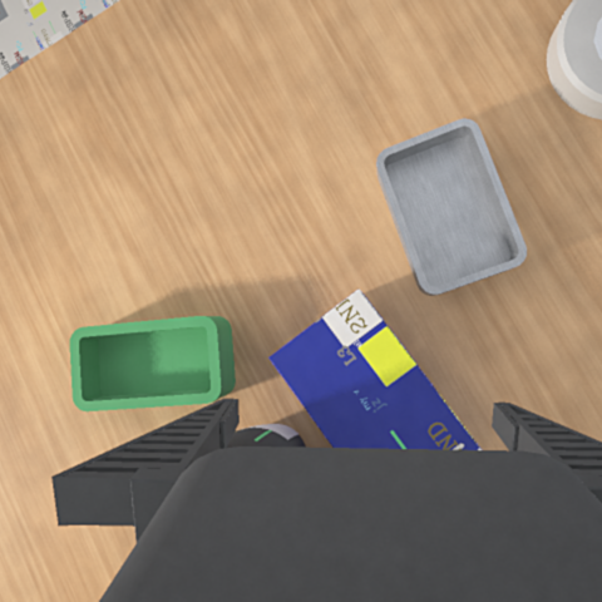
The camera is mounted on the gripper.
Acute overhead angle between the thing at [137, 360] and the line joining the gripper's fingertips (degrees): 6
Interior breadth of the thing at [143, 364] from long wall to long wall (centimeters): 5
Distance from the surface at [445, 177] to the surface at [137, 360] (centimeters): 26
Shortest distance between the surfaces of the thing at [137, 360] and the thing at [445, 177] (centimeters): 14
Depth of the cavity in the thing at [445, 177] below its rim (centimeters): 2
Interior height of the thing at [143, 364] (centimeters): 2
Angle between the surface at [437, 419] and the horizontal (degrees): 0
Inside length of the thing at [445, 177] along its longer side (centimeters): 9
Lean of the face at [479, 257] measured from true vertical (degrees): 90
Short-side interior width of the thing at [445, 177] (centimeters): 6
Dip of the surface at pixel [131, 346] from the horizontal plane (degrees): 0
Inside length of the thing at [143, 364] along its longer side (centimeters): 10
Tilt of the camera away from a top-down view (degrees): 12
